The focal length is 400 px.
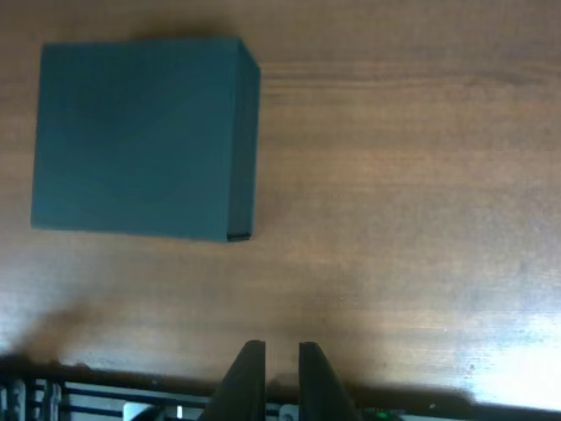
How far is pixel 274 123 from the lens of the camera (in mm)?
433

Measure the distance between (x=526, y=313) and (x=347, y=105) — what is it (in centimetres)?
26.9

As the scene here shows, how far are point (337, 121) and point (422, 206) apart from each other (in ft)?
0.402

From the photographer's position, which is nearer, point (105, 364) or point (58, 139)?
point (58, 139)

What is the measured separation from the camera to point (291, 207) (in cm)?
42.8

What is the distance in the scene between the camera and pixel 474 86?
15.53 inches

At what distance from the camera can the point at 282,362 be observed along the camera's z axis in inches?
16.82

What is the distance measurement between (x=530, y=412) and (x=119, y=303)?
44.5cm

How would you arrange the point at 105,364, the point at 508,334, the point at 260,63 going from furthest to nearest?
the point at 105,364 > the point at 260,63 > the point at 508,334

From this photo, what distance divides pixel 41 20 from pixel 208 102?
0.990 feet

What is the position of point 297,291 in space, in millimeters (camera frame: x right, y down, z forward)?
(18, 86, 426)

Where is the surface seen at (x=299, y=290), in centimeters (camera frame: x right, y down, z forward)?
(2.0, 8.5, 42.5)

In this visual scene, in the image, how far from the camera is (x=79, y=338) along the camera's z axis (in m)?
0.476

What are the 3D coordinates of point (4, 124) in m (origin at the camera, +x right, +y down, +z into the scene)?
(-0.348, -0.108, 0.503)

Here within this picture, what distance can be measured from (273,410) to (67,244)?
307mm

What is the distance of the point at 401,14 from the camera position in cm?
40.9

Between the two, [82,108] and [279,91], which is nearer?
[82,108]

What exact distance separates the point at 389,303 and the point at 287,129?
21.0cm

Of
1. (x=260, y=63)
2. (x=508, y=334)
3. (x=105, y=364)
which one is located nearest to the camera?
(x=508, y=334)

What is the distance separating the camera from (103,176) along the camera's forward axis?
1.243ft

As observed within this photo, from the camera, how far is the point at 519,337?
0.383 meters

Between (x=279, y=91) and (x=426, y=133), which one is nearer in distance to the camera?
(x=426, y=133)

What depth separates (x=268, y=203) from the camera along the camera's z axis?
17.06 inches
